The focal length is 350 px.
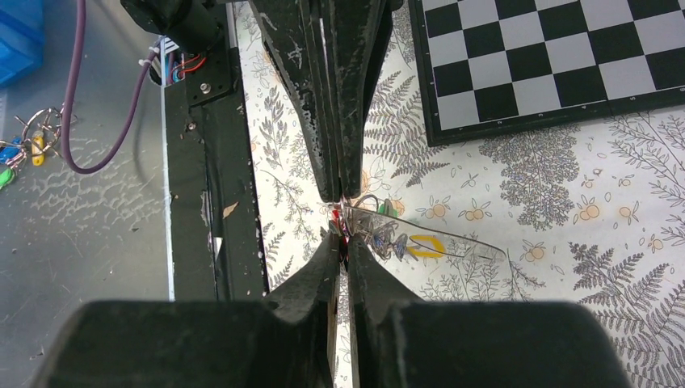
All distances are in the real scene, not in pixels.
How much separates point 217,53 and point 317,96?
44.1cm

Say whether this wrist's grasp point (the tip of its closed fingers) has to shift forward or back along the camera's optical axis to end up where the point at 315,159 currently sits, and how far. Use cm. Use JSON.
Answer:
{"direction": "back", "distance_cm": 3.3}

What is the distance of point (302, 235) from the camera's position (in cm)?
38.5

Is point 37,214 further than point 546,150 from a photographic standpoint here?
Yes

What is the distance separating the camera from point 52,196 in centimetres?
52.0

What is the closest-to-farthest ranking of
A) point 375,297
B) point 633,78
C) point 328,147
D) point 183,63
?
point 375,297, point 328,147, point 633,78, point 183,63

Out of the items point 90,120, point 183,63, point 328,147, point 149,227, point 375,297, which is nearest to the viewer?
point 375,297

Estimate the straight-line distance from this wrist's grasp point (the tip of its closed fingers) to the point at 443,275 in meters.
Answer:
0.21

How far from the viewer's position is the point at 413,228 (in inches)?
13.69

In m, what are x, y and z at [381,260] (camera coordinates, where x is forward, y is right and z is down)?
(0.349, 0.036, 0.062)

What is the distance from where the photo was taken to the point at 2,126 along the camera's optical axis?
0.60 metres

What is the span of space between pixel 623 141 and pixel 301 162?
317 mm

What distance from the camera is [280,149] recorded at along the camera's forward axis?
41.9cm

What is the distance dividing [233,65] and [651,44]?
45.4cm

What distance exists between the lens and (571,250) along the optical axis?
0.31 m

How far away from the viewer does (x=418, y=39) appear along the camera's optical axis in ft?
1.23

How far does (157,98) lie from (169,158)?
0.10 metres

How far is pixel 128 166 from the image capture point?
486 millimetres

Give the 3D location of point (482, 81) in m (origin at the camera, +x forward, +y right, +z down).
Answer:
(0.343, 0.135, -0.115)

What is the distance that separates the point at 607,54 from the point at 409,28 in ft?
0.65

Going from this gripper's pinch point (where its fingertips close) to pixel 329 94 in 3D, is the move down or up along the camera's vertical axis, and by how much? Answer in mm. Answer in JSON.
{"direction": "up", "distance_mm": 50}

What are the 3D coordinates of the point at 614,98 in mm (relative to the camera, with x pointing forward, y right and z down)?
(305, 237, -88)

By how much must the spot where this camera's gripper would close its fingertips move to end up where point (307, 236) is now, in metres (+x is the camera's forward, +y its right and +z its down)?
(0.234, -0.041, 0.024)

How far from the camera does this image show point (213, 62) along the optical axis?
0.47 meters

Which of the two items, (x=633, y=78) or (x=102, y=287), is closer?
(x=633, y=78)

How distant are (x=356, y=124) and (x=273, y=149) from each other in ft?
1.07
